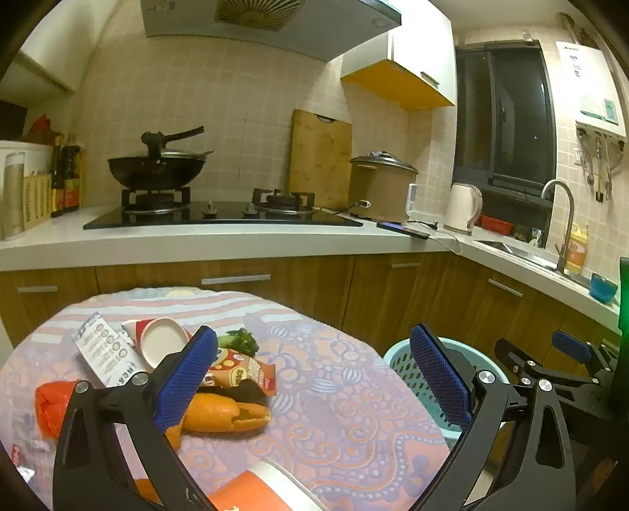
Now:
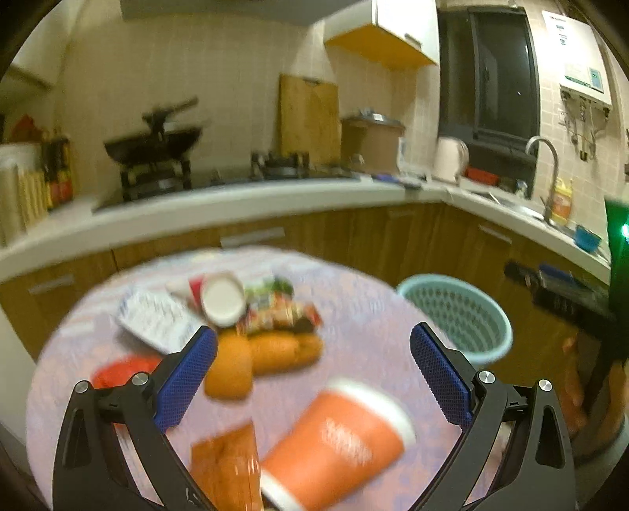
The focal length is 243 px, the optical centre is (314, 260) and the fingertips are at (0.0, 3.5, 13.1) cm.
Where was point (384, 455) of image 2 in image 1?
out of view
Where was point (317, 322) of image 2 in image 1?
[271, 386]
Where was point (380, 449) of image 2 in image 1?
out of view
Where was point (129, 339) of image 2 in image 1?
[83, 361]
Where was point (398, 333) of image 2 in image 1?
[368, 408]
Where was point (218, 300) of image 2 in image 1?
[158, 347]
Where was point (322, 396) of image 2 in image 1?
[244, 475]
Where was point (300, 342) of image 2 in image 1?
[240, 409]
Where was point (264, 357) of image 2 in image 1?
[198, 416]
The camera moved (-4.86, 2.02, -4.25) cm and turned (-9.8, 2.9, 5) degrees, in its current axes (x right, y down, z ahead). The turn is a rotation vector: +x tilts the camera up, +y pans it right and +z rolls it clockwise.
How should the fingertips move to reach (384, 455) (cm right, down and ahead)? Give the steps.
Match in image 1: out of view, so can't triangulate
Depth by eye ≈ 12.3 cm
Right of the camera ≈ 4.9 cm
Down from the camera ≈ 13.6 cm
Offset = (right, down, depth) - fingertips = (4.9, 13.6, 12.3) - (0.0, 3.5, 13.1) = (4.9, 10.1, -0.8) cm
Is that point where the fingertips would close? no
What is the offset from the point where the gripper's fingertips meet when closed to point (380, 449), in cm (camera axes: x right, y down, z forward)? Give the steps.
Match in image 1: out of view, so can't triangulate
Depth by eye ≈ 12.5 cm
Right of the camera ≈ 4.6 cm
Down from the camera ≈ 13.1 cm
Offset = (right, down, depth) - fingertips = (4.6, 13.1, 12.5) - (0.0, 3.5, 13.1) = (4.6, 9.6, -0.6) cm
Is that point where the fingertips would close? no
